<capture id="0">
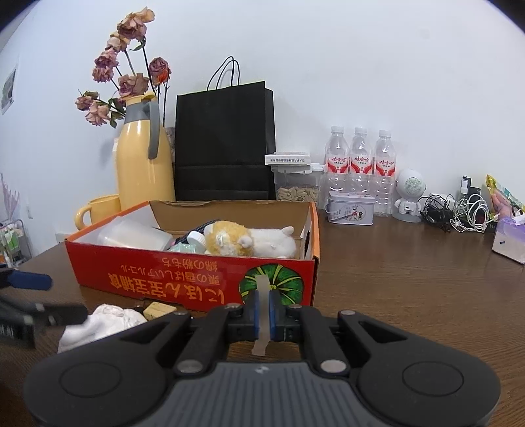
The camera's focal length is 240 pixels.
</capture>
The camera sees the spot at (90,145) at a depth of 77.3 cm.
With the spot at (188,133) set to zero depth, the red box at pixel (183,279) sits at -34.1 cm.
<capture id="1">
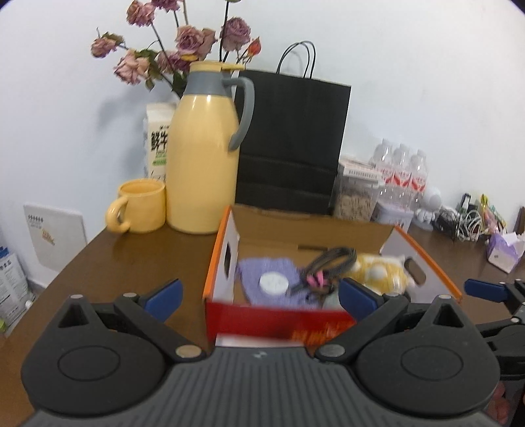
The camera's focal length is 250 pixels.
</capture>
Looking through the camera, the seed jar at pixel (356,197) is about 55.5 cm away.
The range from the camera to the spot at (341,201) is 56.3 cm.
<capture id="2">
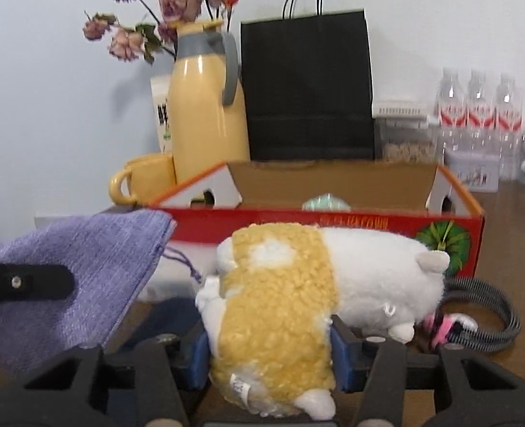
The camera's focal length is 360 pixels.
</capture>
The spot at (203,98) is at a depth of 57.2 cm.
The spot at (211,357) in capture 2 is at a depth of 11.3 cm.
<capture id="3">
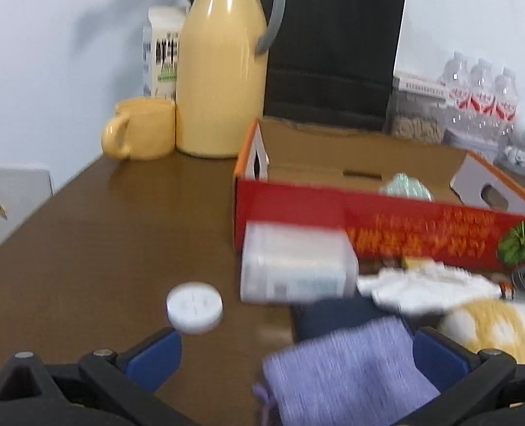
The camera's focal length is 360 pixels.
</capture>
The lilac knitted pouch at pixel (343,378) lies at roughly 17.2 cm from the camera.
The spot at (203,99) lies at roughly 50.7 cm from the camera.
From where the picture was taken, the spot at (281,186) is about 29.3 cm away.
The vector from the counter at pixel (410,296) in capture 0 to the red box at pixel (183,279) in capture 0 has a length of 26.3 cm.
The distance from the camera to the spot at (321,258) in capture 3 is 26.0 cm.
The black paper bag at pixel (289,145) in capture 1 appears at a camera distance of 53.1 cm.
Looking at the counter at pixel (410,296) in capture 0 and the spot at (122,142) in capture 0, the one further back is the spot at (122,142) in capture 0.
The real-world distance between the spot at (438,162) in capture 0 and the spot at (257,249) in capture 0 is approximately 59.9 cm.
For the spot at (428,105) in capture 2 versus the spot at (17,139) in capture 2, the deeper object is the spot at (17,139) in capture 2.
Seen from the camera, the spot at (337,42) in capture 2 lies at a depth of 60.2 cm.
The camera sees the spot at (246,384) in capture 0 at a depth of 4.9 cm.
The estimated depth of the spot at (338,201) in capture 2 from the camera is 37.8 cm.
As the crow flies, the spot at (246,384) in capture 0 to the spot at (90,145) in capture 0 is 109.7 cm.
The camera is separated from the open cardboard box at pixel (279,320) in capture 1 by 21.6 cm.
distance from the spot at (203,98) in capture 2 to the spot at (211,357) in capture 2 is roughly 52.4 cm
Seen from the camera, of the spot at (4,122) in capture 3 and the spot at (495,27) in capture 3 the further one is the spot at (4,122) in capture 3.
